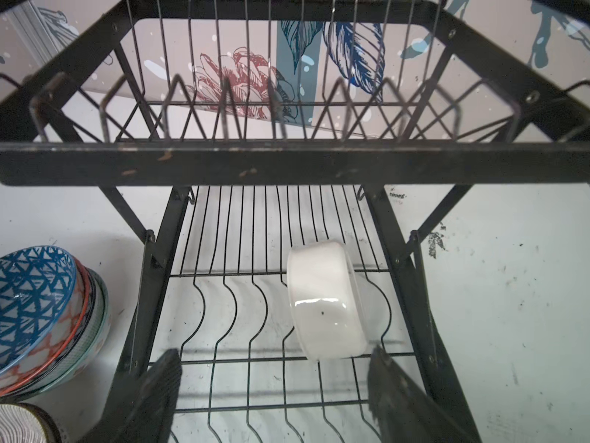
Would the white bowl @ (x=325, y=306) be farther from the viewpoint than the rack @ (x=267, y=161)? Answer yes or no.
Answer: Yes
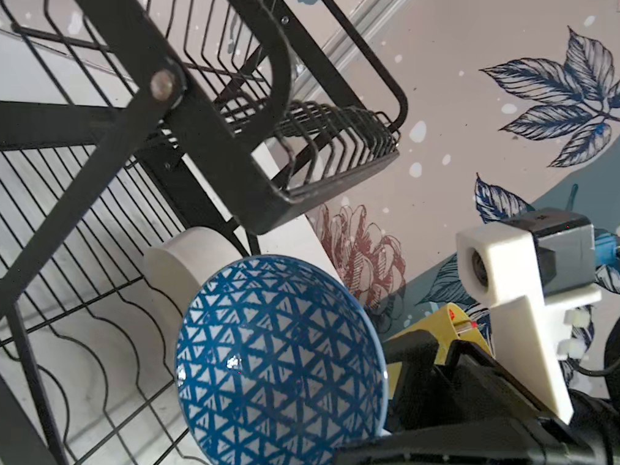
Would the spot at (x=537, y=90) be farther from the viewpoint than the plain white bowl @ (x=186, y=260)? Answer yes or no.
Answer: Yes
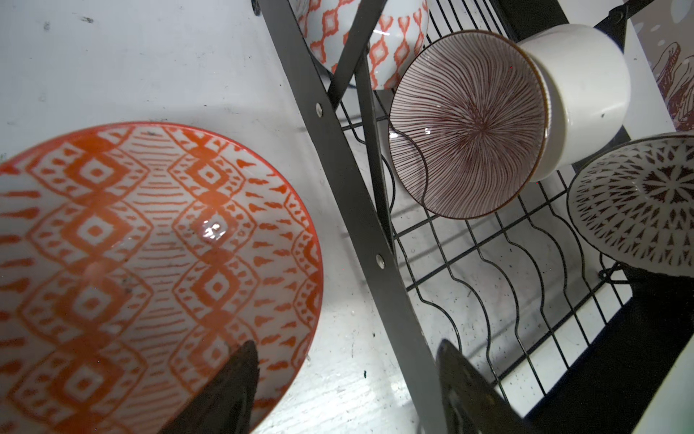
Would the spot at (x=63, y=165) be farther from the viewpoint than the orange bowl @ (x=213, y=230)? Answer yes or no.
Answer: No
